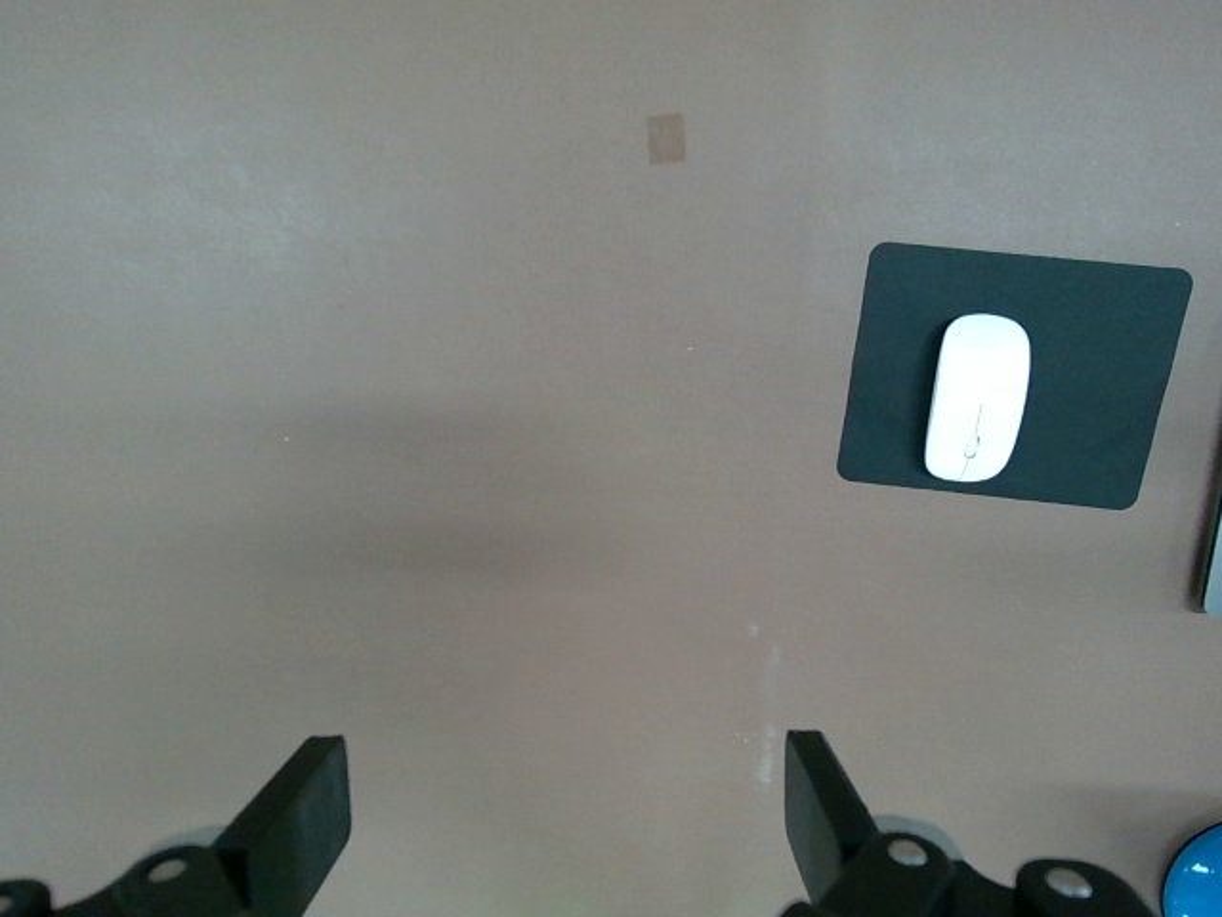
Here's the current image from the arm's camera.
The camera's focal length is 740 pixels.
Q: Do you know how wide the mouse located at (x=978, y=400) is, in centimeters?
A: 6.0cm
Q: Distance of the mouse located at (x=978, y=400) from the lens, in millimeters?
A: 479mm
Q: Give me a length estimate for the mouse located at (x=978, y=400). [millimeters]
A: 110mm
